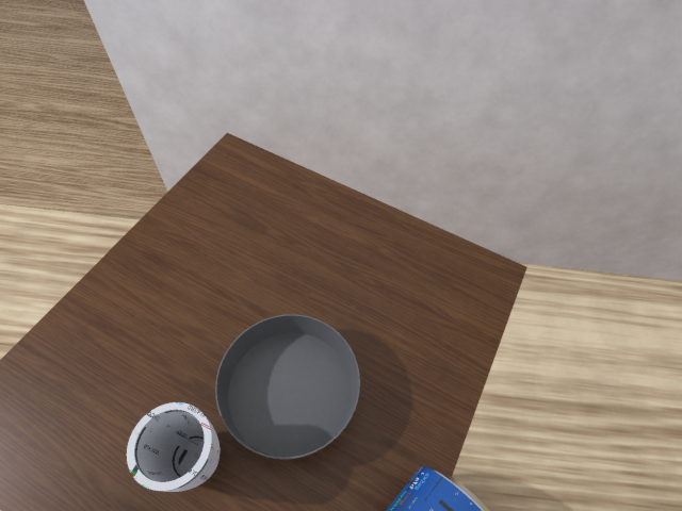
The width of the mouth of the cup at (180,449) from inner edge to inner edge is 4.6 centimetres.
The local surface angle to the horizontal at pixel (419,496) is 50°.
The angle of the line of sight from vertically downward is 32°.
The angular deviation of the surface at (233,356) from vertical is 7°.
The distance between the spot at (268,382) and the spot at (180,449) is 8.7 centimetres.
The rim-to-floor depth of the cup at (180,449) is 7.7 centimetres.
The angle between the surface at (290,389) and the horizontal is 0°.
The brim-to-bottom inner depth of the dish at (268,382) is 3.2 centimetres.
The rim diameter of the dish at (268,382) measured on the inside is 11.7 centimetres.
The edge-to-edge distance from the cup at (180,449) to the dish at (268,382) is 0.8 centimetres.
